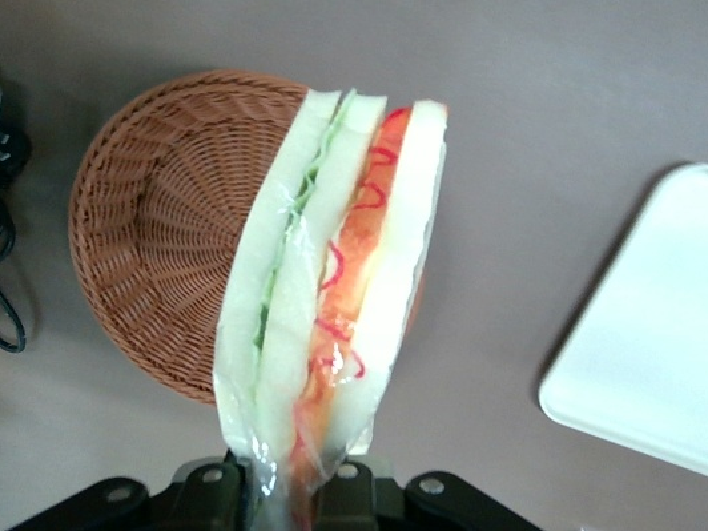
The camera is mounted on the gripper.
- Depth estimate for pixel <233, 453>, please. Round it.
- 13 centimetres.
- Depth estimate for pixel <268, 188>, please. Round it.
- 16 centimetres.
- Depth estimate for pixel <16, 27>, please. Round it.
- 42 centimetres.
